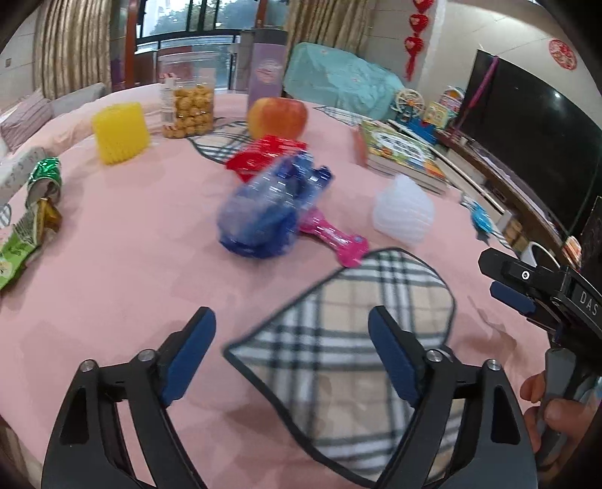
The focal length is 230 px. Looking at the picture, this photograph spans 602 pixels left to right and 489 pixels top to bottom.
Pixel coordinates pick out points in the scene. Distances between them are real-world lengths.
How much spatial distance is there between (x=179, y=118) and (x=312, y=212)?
27.1 centimetres

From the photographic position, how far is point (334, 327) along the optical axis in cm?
14.7

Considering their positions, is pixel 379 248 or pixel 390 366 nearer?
pixel 390 366

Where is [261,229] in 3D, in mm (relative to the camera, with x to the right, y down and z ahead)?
(-17, -11, 145)

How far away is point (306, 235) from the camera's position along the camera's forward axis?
0.656 feet

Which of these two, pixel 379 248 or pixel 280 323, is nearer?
pixel 280 323

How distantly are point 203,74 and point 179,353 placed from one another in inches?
14.99

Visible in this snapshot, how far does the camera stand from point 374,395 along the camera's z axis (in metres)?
0.115

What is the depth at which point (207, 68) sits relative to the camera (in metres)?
0.270

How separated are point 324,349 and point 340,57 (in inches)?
92.56

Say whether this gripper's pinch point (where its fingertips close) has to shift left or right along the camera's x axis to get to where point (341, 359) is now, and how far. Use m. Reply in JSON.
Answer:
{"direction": "right", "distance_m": 0.032}

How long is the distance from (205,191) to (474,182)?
1.446 meters

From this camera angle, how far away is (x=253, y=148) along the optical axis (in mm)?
207

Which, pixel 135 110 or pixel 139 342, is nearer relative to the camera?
pixel 139 342

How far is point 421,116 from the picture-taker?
136.8 centimetres

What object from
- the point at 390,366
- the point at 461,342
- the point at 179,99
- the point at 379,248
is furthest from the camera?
the point at 179,99

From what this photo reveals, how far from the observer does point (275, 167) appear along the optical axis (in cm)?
15.8

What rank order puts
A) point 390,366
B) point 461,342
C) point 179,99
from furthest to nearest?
point 179,99
point 461,342
point 390,366

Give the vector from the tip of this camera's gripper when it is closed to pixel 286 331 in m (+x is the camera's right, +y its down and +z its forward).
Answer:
(-0.001, 0.018, 0.009)

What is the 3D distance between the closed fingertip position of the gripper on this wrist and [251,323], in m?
0.028

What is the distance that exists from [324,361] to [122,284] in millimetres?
148

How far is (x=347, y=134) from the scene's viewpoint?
0.424m

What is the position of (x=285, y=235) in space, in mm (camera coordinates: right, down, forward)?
(-2, -8, 147)

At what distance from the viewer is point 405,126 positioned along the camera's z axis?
1473mm

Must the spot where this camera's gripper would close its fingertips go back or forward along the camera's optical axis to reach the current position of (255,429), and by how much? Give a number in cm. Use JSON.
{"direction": "back", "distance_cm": 3.7}

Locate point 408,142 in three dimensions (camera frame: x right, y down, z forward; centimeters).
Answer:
(24.2, -21.5, 39.4)

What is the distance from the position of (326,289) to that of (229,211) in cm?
8.7
